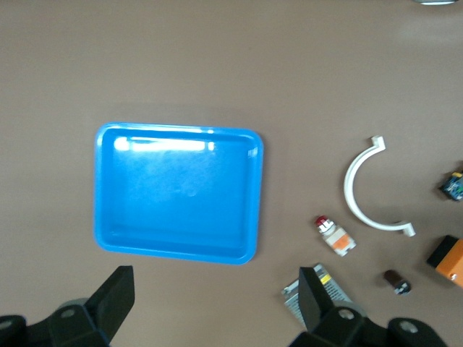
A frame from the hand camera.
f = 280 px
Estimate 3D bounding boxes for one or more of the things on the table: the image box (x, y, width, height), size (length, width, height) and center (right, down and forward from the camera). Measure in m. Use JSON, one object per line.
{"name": "small black cylinder", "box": [383, 270, 29, 25], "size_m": [0.029, 0.028, 0.048], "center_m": [0.313, 0.204, 0.524]}
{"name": "white curved handle", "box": [344, 136, 71, 100], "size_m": [0.196, 0.099, 0.025], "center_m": [0.265, 0.036, 0.530]}
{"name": "blue plastic tray", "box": [94, 123, 169, 142], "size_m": [0.334, 0.264, 0.029], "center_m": [-0.112, 0.038, 0.567]}

